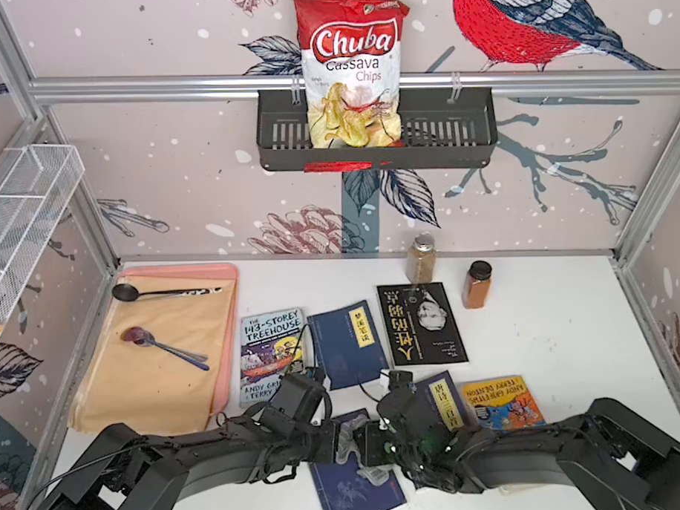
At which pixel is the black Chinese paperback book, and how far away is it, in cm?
(422, 328), 108.5 cm
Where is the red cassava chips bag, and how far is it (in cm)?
(350, 46), 83.0 cm
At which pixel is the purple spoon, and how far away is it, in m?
(136, 335), 1.090 m
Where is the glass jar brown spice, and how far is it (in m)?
(422, 253), 1.119 m
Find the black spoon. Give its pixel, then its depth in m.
(125, 292), 1.153 m
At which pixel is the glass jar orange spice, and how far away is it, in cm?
(476, 284), 108.3 cm
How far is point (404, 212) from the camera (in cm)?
121.7
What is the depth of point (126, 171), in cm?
111.3
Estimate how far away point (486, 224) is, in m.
1.229
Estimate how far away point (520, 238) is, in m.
1.255
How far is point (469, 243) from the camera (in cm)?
125.5
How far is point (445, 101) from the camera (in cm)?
94.6
